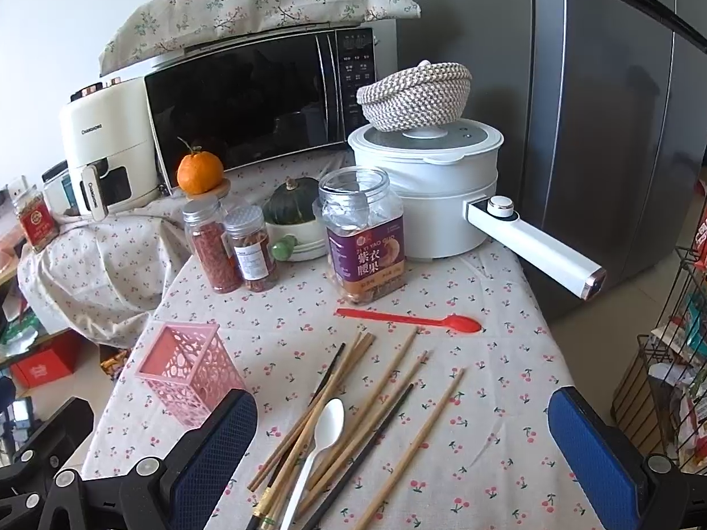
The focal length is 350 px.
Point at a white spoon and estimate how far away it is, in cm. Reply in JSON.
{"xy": [331, 421], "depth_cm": 32.8}
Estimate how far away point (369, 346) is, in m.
0.419
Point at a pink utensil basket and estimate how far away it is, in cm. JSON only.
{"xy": [188, 389], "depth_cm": 26.5}
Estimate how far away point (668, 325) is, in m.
0.460
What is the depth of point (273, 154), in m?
0.622
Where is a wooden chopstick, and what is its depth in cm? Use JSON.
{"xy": [396, 474], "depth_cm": 28.7}
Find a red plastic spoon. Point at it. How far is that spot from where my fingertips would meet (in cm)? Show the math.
Where the fingertips would meet: pixel (407, 387), depth ≈ 12.9 cm
Red plastic spoon: pixel (460, 323), depth ≈ 43.4 cm
Ahead = object depth - fingertip depth = 43.4 - 12.9 = 30.5 cm
Right of the fingertips ≈ 6.9 cm
Down from the fingertips ≈ 0.5 cm
Total distance = √(ahead² + right² + down²) = √(30.5² + 6.9² + 0.5²) = 31.3 cm
